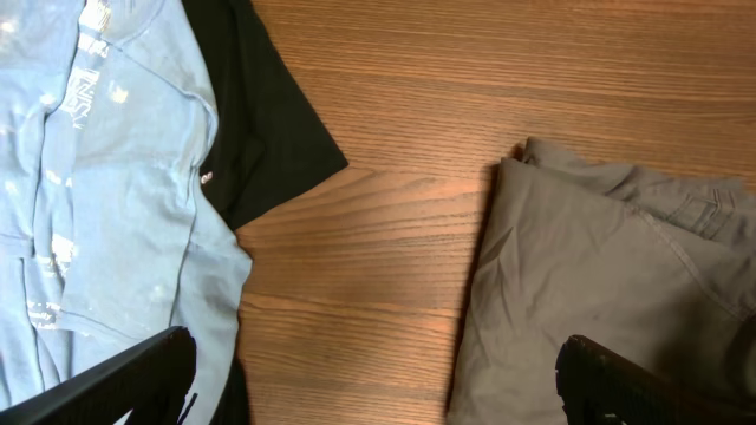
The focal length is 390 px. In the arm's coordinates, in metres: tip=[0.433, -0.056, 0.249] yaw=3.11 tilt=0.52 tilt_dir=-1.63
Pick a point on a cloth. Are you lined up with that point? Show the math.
Cloth: pixel (618, 265)
Going straight down, the gripper lands at: (373, 267)
Error right in the image ≈ 0.205 m
Error up in the image ≈ 0.006 m
Image right, in the arm's axes = (cos(yaw), sin(yaw)) = (cos(3.11), sin(3.11)) = (-1.000, 0.032)
Image up, in the arm's axes = (-sin(yaw), cos(yaw)) = (-0.032, -1.000)
Move = error right × image right + error up × image up = 0.205 × (-1.000, 0.032) + 0.006 × (-0.032, -1.000) = (-0.205, 0.001) m
Target = tip + move = (0.433, -0.056) + (-0.205, 0.001) = (0.228, -0.055) m
Distance to move = √((-0.205)² + 0.001²) = 0.205 m
Lined up (within 0.02 m)? 0.205 ≥ 0.02, so no
